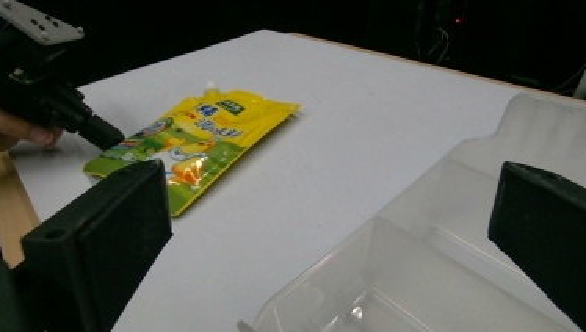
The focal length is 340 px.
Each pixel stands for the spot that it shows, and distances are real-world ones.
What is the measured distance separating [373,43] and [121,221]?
157.0 centimetres

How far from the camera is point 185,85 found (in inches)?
20.40

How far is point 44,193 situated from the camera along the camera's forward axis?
33.0cm

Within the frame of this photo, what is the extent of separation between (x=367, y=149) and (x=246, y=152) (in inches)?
4.88

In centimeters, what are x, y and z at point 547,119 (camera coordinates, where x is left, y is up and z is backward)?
(-16.4, 3.0, -21.4)

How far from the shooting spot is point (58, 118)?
0.340 m

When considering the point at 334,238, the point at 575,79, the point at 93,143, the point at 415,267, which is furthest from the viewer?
the point at 575,79

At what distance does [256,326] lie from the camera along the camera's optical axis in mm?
149

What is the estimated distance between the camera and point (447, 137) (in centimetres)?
34.8

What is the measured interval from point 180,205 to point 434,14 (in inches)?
76.24

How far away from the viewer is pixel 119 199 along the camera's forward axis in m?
0.071

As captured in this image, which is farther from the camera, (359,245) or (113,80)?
(113,80)

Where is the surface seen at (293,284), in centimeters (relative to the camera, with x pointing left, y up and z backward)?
(0.0, -5.6, -16.2)

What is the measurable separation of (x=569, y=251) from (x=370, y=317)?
0.151 meters

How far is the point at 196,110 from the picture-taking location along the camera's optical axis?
39.7 centimetres

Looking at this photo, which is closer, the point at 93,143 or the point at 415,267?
the point at 415,267

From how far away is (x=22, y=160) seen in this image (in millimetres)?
382
